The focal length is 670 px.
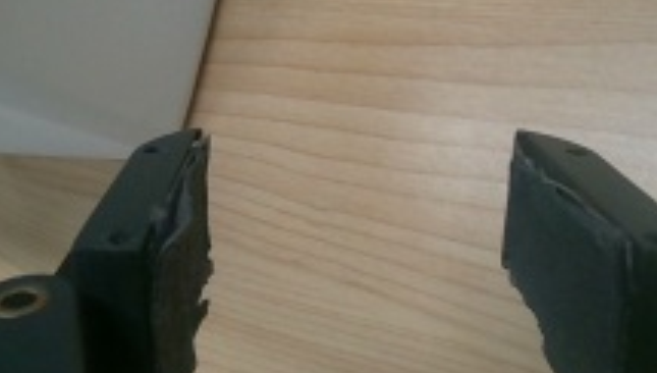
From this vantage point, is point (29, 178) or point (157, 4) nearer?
point (157, 4)

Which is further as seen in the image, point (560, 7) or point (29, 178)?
point (29, 178)

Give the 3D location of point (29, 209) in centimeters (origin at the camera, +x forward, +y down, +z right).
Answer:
(31.3, 1.1, -14.3)

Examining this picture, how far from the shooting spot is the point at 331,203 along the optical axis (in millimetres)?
211

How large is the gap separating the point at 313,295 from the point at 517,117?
0.080 metres

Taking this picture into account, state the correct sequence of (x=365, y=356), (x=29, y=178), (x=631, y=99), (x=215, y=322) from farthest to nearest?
(x=29, y=178) → (x=215, y=322) → (x=365, y=356) → (x=631, y=99)

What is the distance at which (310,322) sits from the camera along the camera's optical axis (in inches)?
8.07

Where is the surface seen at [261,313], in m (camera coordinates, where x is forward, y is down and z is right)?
(0.217, 0.041, -0.022)

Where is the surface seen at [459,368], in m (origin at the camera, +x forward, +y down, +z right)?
(0.176, 0.047, 0.034)

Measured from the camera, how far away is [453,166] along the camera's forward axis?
18.9 centimetres

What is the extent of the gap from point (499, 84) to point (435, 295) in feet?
0.200

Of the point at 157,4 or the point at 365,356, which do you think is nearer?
the point at 365,356

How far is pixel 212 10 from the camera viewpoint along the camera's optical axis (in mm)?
258

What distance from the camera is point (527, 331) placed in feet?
0.552

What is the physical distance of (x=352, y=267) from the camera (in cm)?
20.1

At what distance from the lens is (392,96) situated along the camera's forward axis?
0.676 ft

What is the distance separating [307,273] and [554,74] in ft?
0.306

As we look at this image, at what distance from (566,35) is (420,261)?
2.88 inches

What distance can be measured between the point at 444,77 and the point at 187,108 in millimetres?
105

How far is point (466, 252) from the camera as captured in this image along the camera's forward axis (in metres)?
0.182

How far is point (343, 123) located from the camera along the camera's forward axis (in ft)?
0.704

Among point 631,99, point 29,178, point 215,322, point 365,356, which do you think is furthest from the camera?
point 29,178
